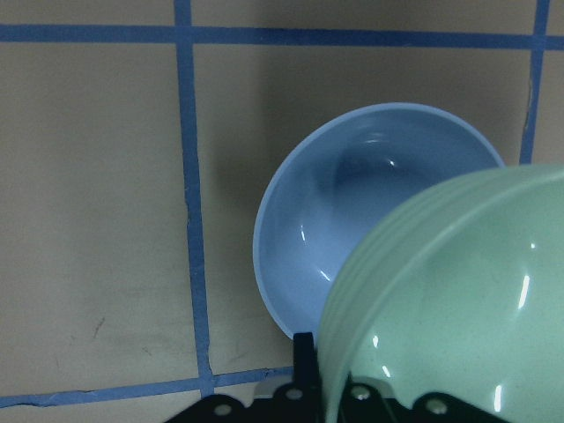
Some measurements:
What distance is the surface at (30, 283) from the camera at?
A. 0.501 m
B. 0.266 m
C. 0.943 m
B
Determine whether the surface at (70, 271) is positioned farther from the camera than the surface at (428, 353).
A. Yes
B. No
A
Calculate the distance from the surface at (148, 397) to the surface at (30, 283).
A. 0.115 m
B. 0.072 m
A
